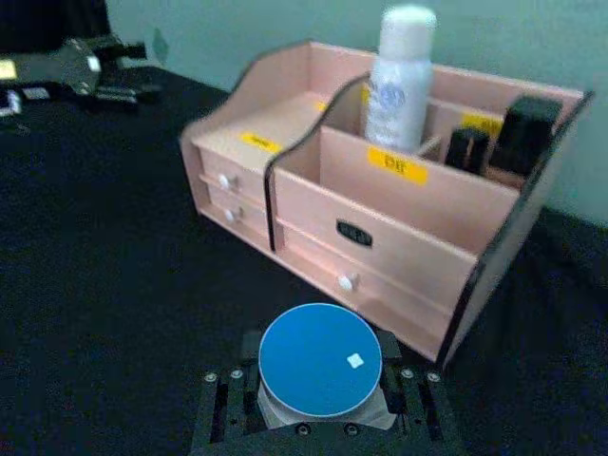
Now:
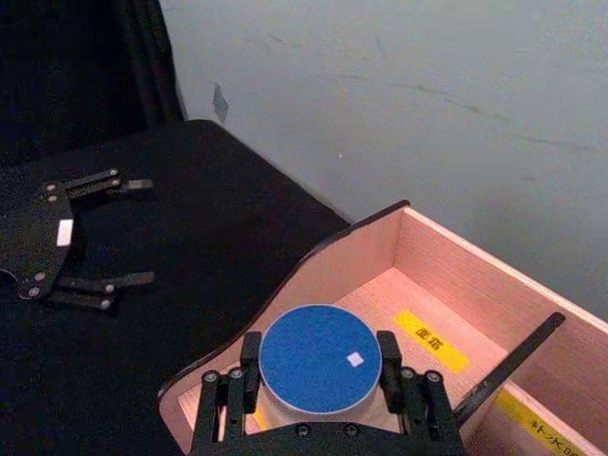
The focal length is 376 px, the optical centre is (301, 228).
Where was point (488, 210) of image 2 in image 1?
hidden
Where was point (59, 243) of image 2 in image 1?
[92, 69]
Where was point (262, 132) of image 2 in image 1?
[202, 60]
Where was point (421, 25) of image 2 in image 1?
out of view
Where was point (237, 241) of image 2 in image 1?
hidden
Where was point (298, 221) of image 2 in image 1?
hidden
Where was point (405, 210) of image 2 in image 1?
[311, 44]
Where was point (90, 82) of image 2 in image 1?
[31, 32]
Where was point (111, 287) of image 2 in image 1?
[134, 92]
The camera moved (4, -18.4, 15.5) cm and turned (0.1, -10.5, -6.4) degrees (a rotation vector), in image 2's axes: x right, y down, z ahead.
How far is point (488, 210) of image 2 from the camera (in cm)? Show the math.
Match in image 1: hidden, so can't triangulate
Depth ≈ 29.7 cm
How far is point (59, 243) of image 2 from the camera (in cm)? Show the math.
Match in image 1: (92, 69)
Lens distortion: small
Without the rotation = (92, 69) rotated by (-0.1, 10.5, 6.4) degrees = (192, 65)
Shift in y = 65 − 243 = -178 px
Pixels from centre = 65 − 228 = -163 px
Depth = (focal length × move down − pixels from centre × move ahead) ÷ shift = (376 × (-18.4) − (-163) × 15.5) ÷ (-178) = (-6918.4 − (-2526.5)) ÷ (-178) = -4391.9 ÷ (-178) = 24.7 cm
